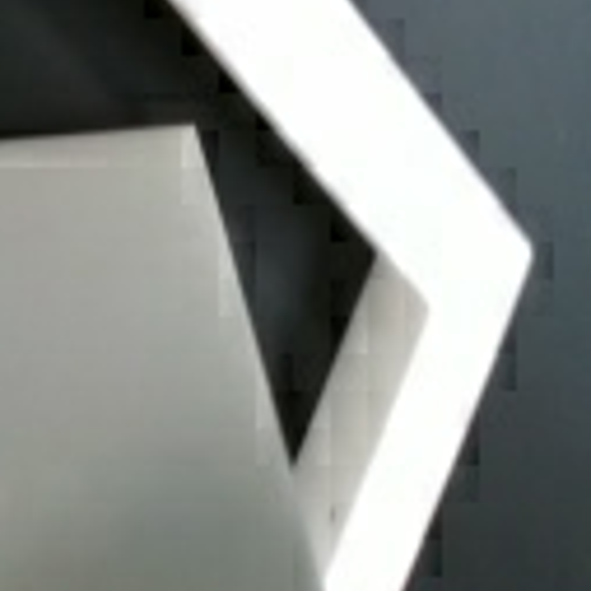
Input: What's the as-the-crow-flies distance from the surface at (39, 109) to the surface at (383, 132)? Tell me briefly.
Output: 0.080 m
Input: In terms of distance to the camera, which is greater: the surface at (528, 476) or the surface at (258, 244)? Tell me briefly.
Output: The surface at (528, 476) is the more distant one.
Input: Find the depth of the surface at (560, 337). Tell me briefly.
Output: Around 0.231 m.
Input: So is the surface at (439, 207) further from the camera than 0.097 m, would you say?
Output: yes
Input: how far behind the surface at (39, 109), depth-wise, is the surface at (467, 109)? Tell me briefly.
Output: It's 0.038 m farther away.
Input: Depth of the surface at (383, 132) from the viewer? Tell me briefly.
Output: About 0.165 m from the camera.
